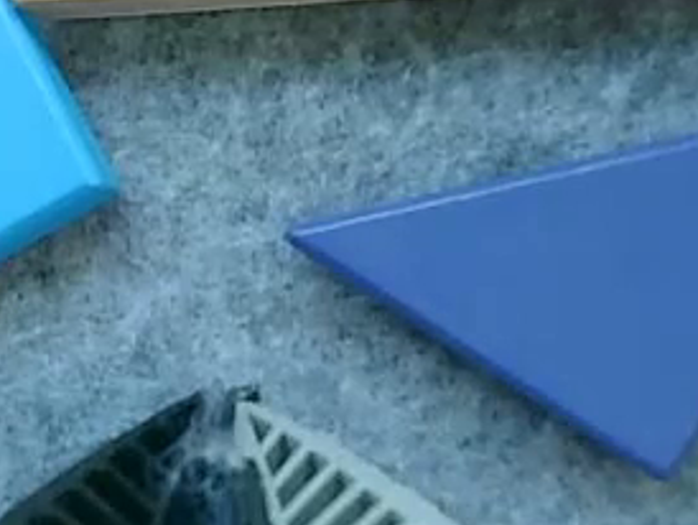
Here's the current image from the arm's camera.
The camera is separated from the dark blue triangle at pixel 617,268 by 12 centimeters.
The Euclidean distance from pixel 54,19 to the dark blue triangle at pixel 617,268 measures 7 centimeters.
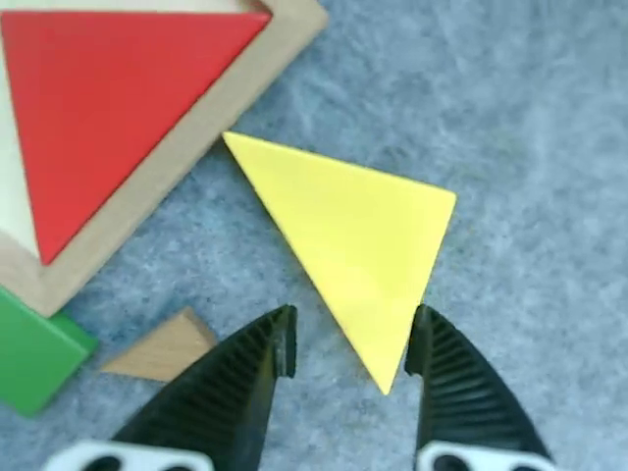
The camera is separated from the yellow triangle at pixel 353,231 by 13 centimeters.
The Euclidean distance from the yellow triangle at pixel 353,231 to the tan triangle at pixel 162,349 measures 7 centimeters.
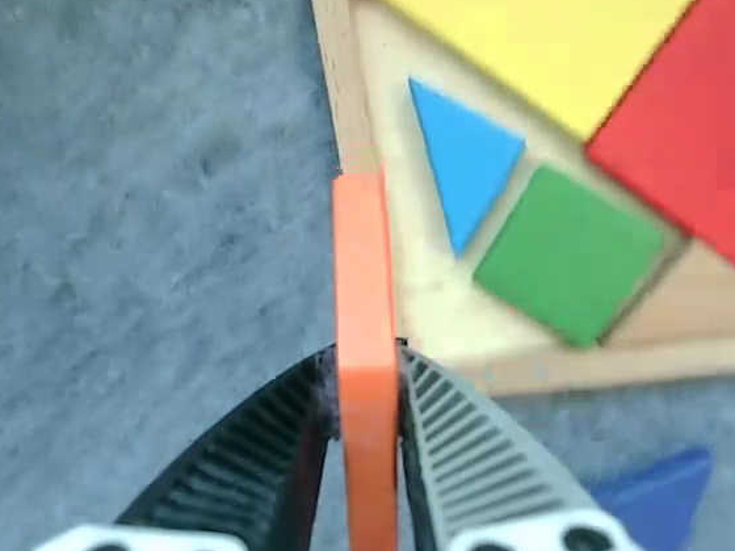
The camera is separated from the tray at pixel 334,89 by 16 centimeters.
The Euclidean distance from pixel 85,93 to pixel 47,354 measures 8 centimeters.
